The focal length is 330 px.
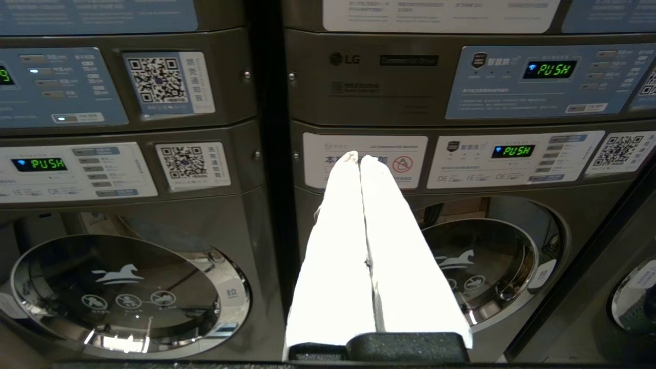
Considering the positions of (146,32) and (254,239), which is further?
(254,239)

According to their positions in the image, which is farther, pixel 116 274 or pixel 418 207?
pixel 116 274

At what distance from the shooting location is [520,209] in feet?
2.154

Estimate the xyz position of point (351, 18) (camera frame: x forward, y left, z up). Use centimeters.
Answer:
(40.7, -2.7, 20.5)

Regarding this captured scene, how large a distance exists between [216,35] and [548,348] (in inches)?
49.47

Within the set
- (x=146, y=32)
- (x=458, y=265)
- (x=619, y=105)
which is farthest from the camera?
(x=458, y=265)

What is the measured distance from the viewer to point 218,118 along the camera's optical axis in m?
0.489

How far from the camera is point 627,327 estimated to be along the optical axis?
37.01 inches

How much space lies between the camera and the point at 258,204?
24.56 inches

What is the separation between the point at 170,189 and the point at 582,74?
0.645 metres

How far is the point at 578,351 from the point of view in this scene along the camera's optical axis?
105.2 centimetres

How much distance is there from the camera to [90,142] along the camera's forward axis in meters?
0.484

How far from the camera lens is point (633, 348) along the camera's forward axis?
1.033m

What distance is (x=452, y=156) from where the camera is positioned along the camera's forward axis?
546mm

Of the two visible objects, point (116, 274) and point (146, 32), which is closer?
point (146, 32)

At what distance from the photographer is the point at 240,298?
2.580 feet

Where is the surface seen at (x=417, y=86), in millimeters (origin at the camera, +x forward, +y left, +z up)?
(463, -121, 140)

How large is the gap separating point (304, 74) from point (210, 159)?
0.202 m

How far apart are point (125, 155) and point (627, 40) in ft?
2.349

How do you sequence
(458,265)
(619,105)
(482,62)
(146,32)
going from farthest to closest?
(458,265) > (619,105) > (482,62) > (146,32)

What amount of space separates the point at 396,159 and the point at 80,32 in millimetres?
449

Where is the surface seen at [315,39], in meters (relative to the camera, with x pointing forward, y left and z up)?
(0.424, 0.017, 0.188)

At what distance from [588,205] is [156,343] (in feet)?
3.374
